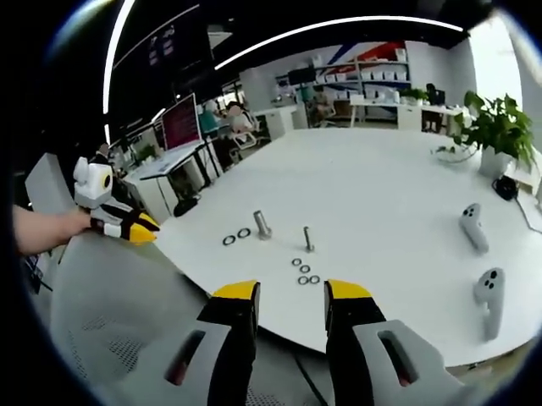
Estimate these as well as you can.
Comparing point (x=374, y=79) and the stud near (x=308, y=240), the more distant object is point (x=374, y=79).
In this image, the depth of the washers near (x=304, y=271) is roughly 306 millimeters.
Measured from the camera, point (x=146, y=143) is 3030 millimeters away.
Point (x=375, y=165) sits 568 millimeters from the camera.
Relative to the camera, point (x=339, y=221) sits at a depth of 390 millimeters.
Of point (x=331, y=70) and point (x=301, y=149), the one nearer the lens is point (x=301, y=149).
